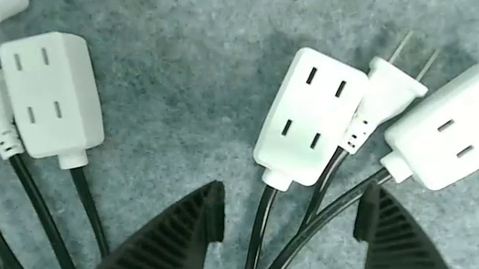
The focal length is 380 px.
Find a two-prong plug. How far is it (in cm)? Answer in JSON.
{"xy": [389, 88], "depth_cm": 14.3}
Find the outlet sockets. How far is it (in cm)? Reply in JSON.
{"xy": [309, 115], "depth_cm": 14.1}
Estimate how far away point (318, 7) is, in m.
0.156
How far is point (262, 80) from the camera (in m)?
0.161
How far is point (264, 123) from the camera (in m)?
0.149
